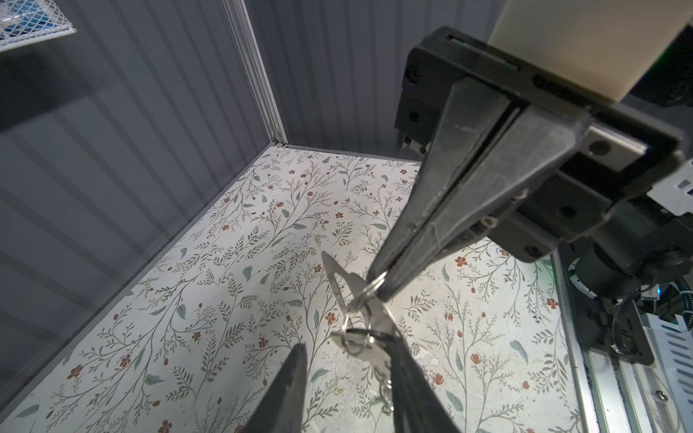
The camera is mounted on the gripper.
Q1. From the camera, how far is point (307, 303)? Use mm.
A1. Roughly 401 mm

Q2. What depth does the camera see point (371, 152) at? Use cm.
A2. Roughly 73.5 cm

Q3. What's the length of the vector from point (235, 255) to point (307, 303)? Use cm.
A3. Roughly 18.9 cm

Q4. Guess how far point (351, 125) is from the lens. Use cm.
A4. Roughly 70.0 cm

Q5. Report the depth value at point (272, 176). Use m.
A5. Roughly 0.648 m

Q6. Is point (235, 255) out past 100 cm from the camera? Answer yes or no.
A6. No

